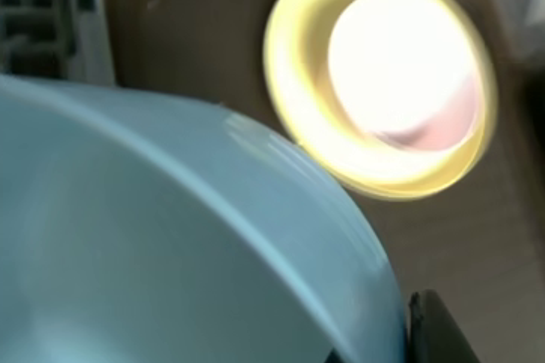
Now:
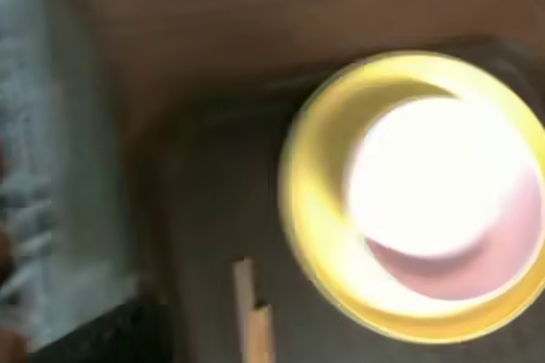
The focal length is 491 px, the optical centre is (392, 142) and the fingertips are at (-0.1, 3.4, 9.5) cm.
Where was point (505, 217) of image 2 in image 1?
[445, 111]
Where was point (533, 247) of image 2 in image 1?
[467, 130]
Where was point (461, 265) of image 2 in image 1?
[407, 143]
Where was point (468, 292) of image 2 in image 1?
[415, 160]
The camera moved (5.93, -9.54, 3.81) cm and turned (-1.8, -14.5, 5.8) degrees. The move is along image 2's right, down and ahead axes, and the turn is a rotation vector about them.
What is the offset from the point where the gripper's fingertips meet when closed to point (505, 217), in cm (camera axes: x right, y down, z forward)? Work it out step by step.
In image 1: (445, 111)
Lens distortion: small
With the camera's turn undone = (445, 111) rotated by (1.8, 14.5, -5.8) degrees = (573, 81)
Disparity in y = 81 - 217 = -136 px
Pixels from centre = 81 - 142 = -61 px
Depth = (focal length × move down - pixels from centre × move ahead) / disparity = (491 × (-9.54) - (-61) × 3.81) / (-136) = (-4684.14 - (-232.41)) / (-136) = -4451.73 / (-136) = 32.7 cm
Right of the camera = (x - centre x) × depth / focal length = (505 - 392) × 32.7 / 491 = 7.5 cm
Down from the camera = (y - centre y) × depth / focal length = (217 - 142) × 32.7 / 491 = 5.0 cm
Offset = (right, down, depth) - fingertips = (7.5, 5.0, 32.7) - (-0.1, 3.4, 9.5) = (7.6, 1.6, 23.2) cm
Is that point where the fingertips would close? no
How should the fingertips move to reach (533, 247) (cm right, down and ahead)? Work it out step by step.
In image 1: (467, 130)
Lens distortion: small
With the camera's turn undone = (467, 130) rotated by (1.8, 14.5, -5.8) degrees = (600, 98)
Disparity in y = 98 - 247 = -149 px
Pixels from centre = 98 - 142 = -44 px
Depth = (focal length × move down - pixels from centre × move ahead) / disparity = (491 × (-9.54) - (-44) × 3.81) / (-149) = (-4684.14 - (-167.64)) / (-149) = -4516.5 / (-149) = 30.3 cm
Right of the camera = (x - centre x) × depth / focal length = (533 - 392) × 30.3 / 491 = 8.7 cm
Down from the camera = (y - centre y) × depth / focal length = (247 - 142) × 30.3 / 491 = 6.5 cm
Offset = (right, down, depth) - fingertips = (8.7, 6.5, 30.3) - (-0.1, 3.4, 9.5) = (8.8, 3.1, 20.8) cm
Is that point where the fingertips would close? no
